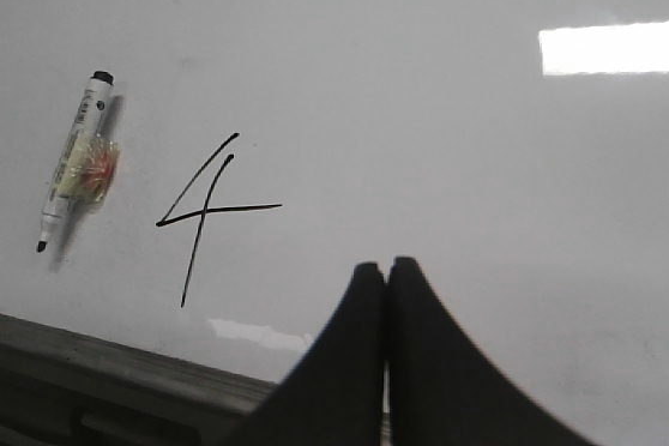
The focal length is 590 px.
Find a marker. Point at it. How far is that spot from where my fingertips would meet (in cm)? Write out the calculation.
Where the fingertips would meet: pixel (391, 305), depth ≈ 11.7 cm
Marker: pixel (91, 110), depth ≈ 42.3 cm
Ahead = object depth − fingertip depth = 42.3 − 11.7 = 30.6 cm
Right of the fingertips ≈ -21.3 cm
Down from the fingertips ≈ -5.7 cm
Total distance = √(ahead² + right² + down²) = √(30.6² + (-21.3)² + (-5.7)²) = 37.7 cm
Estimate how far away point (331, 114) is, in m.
0.37
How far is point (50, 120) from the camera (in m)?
0.48
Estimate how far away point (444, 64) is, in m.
0.35
